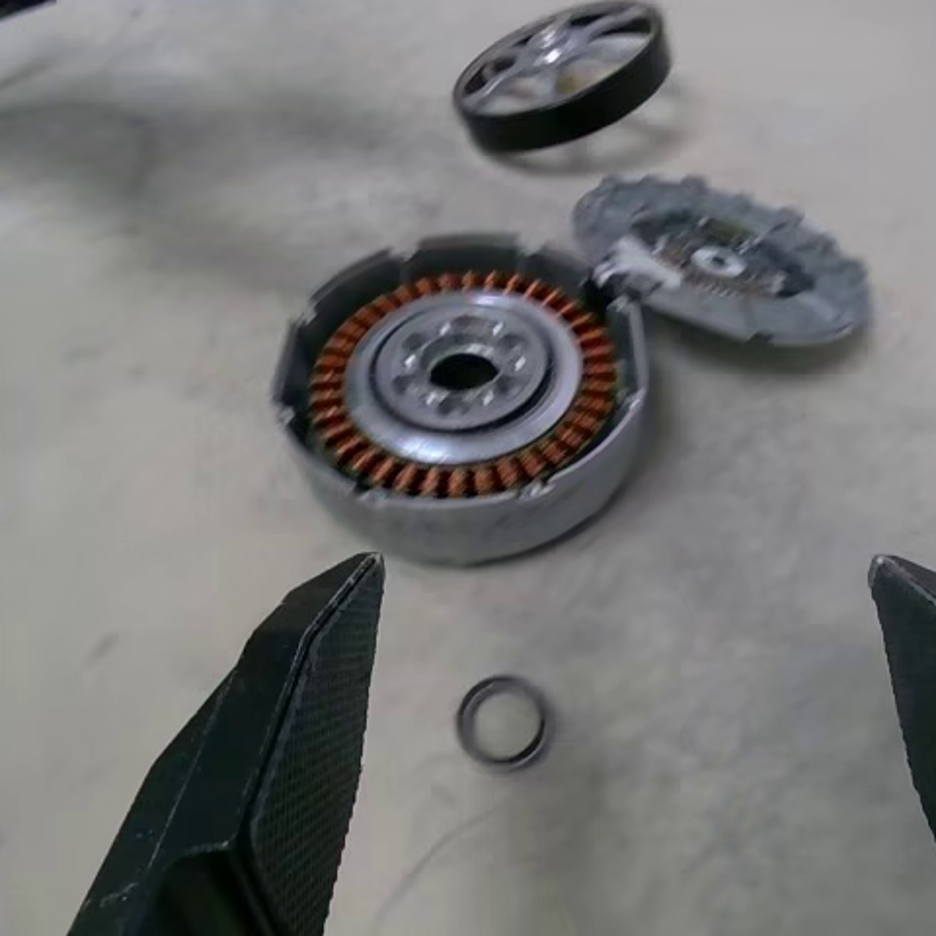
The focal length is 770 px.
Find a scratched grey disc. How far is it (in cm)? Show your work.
Location: (732, 264)
Opposite edges: (576, 212), (870, 310)
Apparent span = sqrt((870 - 576)**2 + (310 - 212)**2) = 310 px
True span ~ 8.8 cm
Distance = focal length * true span / apparent span = 770 * 8.8 / 310 = 21.9 cm
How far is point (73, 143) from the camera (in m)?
0.300
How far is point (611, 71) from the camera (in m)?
0.276
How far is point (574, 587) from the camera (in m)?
0.179
